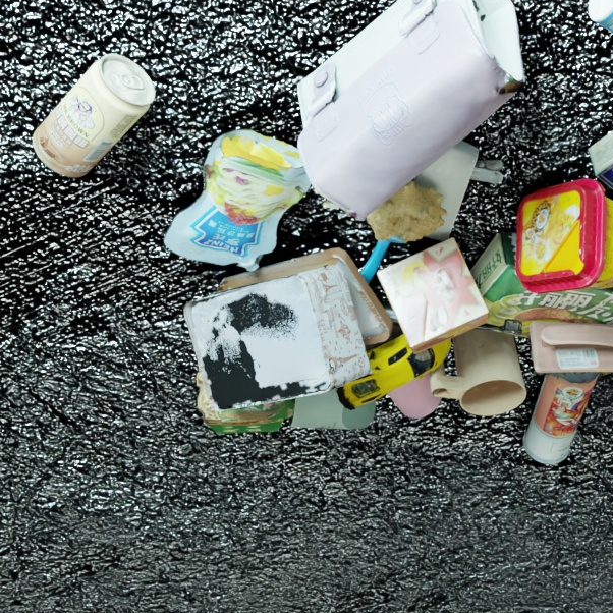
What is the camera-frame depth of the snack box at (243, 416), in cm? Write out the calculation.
Edge pixels: (196, 385), (292, 415)
True size across the view ~ 12.7 cm
Size in pixels = sqrt((292 - 196)**2 + (415 - 385)**2) = 101 px
Focal length ~ 930 px
Distance = focal length * true size / size in pixels = 930 * 12.7 / 101 = 116.9 cm
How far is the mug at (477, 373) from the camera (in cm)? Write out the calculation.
Edge pixels: (429, 381), (524, 381)
True size across the view ~ 12.0 cm
Size in pixels = 524 - 429 = 95 px
Distance = focal length * true size / size in pixels = 930 * 12.0 / 95 = 117.5 cm
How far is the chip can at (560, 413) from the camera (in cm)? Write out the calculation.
Edge pixels: (573, 373), (539, 463)
True size across the view ~ 13.6 cm
Size in pixels = sqrt((573 - 539)**2 + (463 - 373)**2) = 96 px
Distance = focal length * true size / size in pixels = 930 * 13.6 / 96 = 131.8 cm
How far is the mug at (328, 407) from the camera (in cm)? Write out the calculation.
Edge pixels: (294, 407), (375, 410)
True size across the view ~ 10.8 cm
Size in pixels = sqrt((375 - 294)**2 + (410 - 407)**2) = 81 px
Distance = focal length * true size / size in pixels = 930 * 10.8 / 81 = 124.0 cm
